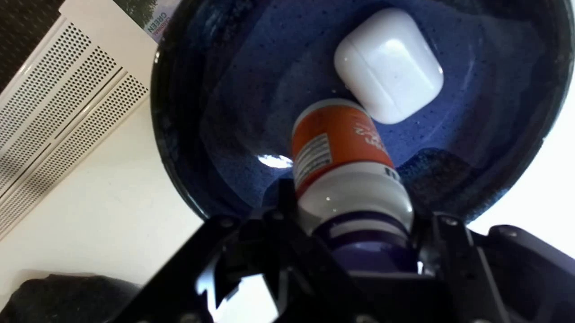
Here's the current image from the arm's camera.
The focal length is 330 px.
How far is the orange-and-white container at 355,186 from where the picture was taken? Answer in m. 0.139
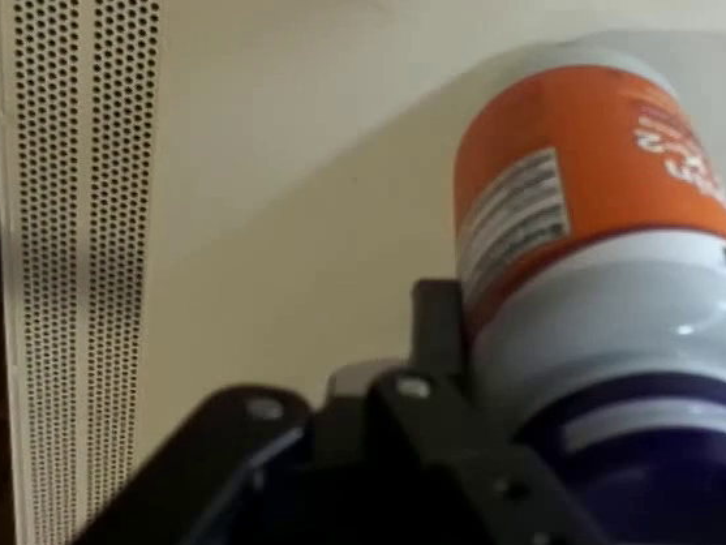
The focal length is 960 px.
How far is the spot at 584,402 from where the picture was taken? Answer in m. 0.125
